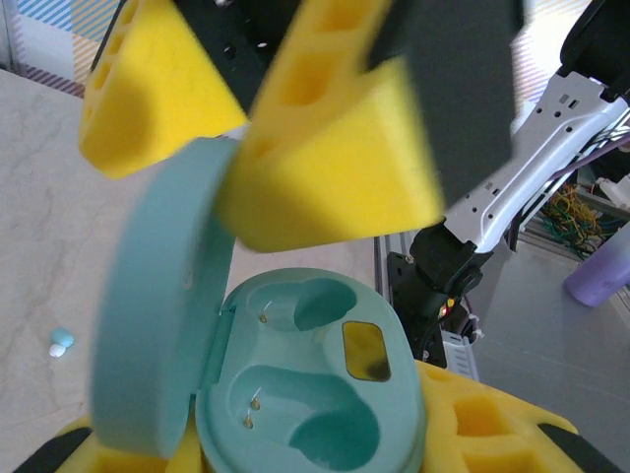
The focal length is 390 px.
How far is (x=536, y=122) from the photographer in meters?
0.383

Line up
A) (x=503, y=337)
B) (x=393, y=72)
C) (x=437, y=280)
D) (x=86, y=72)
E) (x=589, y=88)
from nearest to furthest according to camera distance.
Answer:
(x=393, y=72), (x=589, y=88), (x=437, y=280), (x=503, y=337), (x=86, y=72)

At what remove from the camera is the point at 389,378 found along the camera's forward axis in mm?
70

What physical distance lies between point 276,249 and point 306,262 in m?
0.484

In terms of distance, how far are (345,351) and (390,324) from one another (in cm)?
1.3

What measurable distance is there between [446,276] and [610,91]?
235 mm

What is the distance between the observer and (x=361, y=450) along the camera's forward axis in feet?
0.210

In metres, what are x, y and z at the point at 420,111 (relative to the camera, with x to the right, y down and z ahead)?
(0.017, -0.019, 0.058)

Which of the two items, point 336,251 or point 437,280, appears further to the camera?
point 336,251

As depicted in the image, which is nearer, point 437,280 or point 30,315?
point 30,315

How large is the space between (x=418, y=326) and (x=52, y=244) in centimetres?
45.6

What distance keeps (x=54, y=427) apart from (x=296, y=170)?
0.364 metres

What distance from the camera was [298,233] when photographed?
71mm

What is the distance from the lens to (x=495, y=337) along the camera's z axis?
57.0 cm

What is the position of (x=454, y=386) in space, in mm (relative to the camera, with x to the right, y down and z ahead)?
(28, 29, 74)

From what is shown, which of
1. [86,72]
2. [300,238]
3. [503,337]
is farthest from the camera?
[86,72]

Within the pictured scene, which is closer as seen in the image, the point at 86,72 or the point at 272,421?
the point at 272,421

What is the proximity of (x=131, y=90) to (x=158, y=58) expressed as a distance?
0.014 metres

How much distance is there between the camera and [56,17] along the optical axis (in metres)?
0.663

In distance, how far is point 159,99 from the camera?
0.130 meters

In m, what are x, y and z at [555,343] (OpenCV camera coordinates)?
(0.389, 0.167, 0.605)

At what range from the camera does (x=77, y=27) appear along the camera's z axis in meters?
0.669

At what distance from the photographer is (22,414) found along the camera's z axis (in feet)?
1.019
